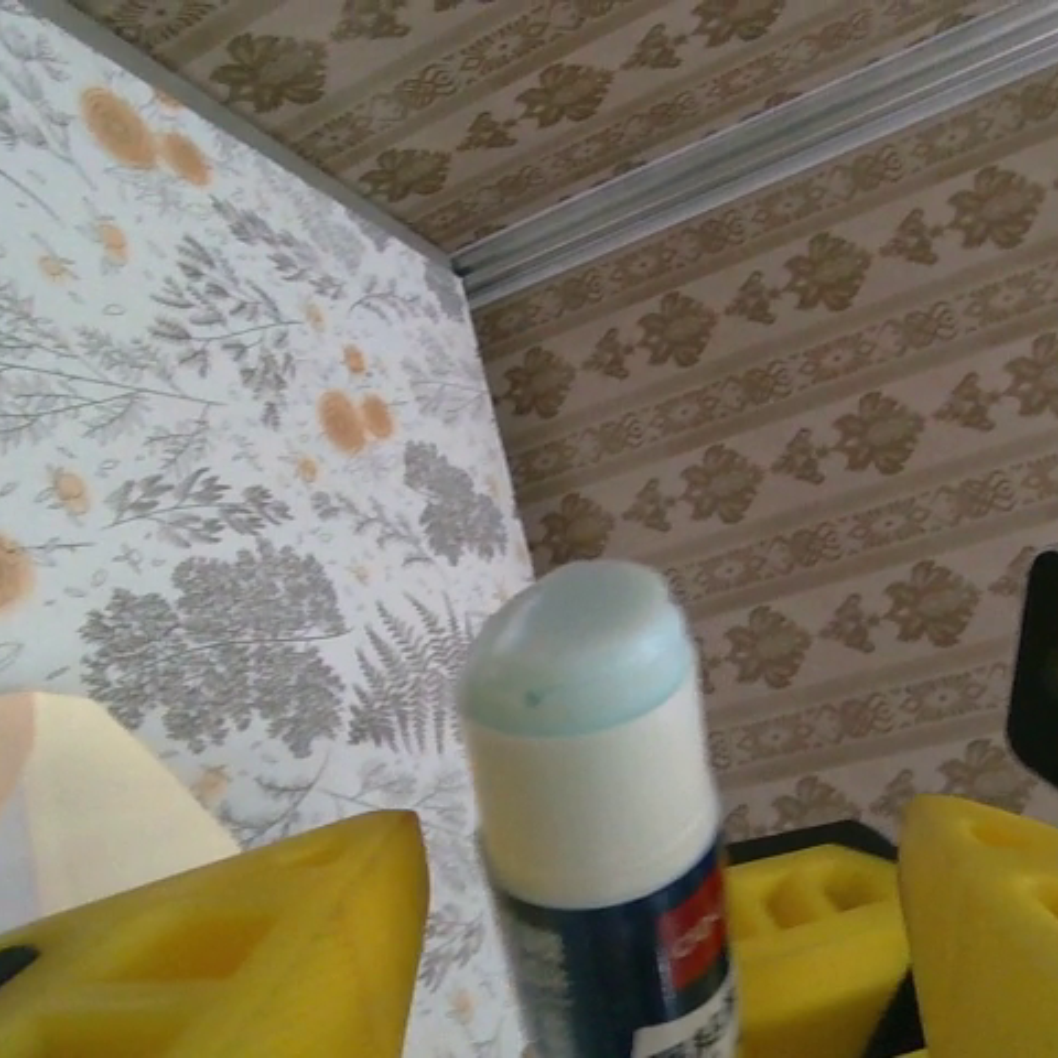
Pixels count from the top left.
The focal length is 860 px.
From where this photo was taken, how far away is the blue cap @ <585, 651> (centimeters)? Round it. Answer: Somewhere near 7 centimeters.
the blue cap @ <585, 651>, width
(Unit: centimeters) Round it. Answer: About 2 centimeters.
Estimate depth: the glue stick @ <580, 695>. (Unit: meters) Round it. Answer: 0.07 meters or so.
